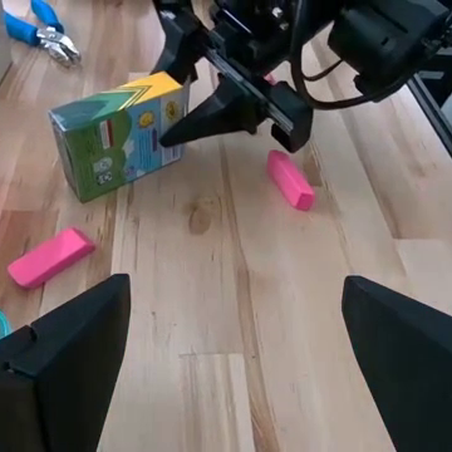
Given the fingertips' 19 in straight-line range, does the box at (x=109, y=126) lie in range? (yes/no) yes
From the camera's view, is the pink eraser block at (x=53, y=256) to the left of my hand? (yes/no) yes
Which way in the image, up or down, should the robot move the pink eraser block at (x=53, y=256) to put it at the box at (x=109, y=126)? up
